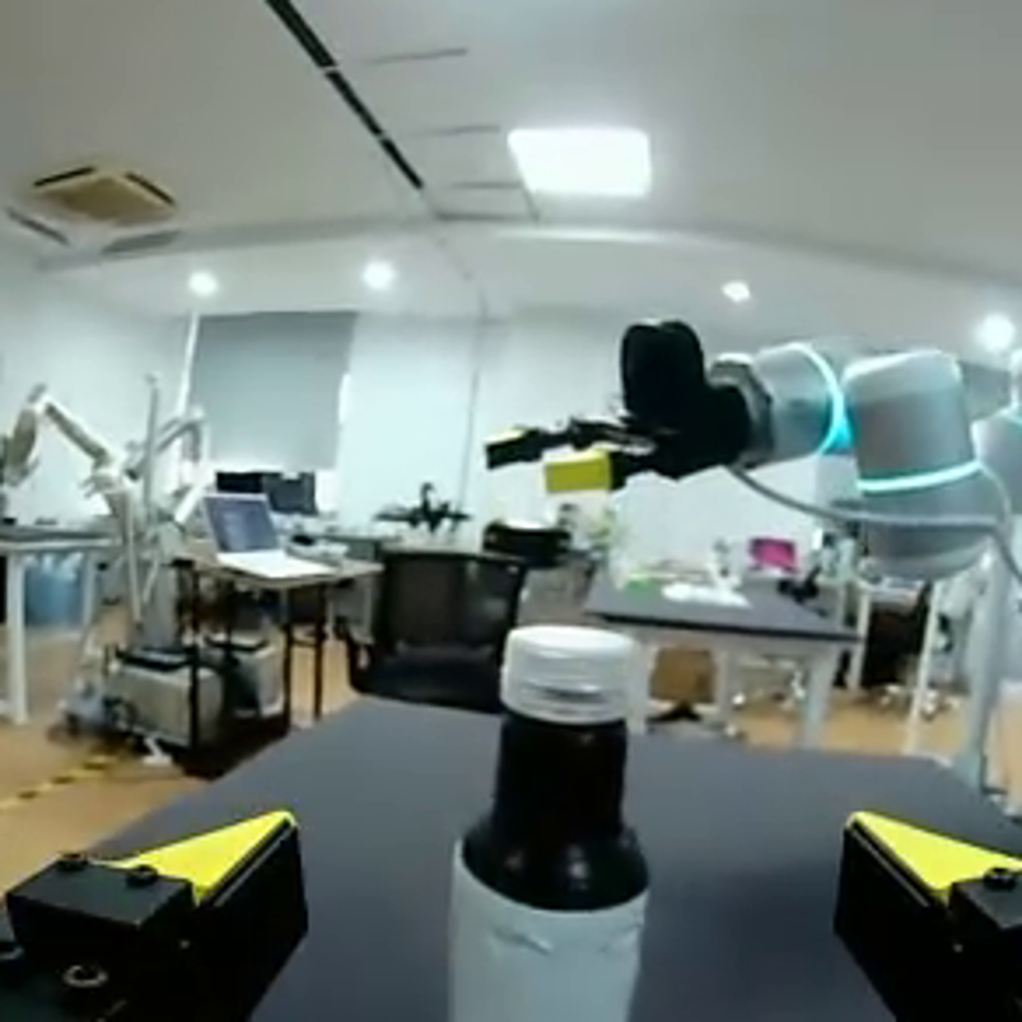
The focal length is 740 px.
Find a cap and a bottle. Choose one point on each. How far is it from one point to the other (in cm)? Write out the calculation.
Cap: at (568, 673), depth: about 19.9 cm
Bottle: at (551, 869), depth: about 19.5 cm
Offset in the image plane: about 5.7 cm
Depth offset = 19.9 - 19.5 = 0.4 cm
Distance = sqrt(offset in the image plane^2 + depth offset^2) = sqrt(5.7^2 + 0.4^2) = 5.7 cm
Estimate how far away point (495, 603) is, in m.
2.299
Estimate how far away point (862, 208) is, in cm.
291.6
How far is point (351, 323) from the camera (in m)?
5.043
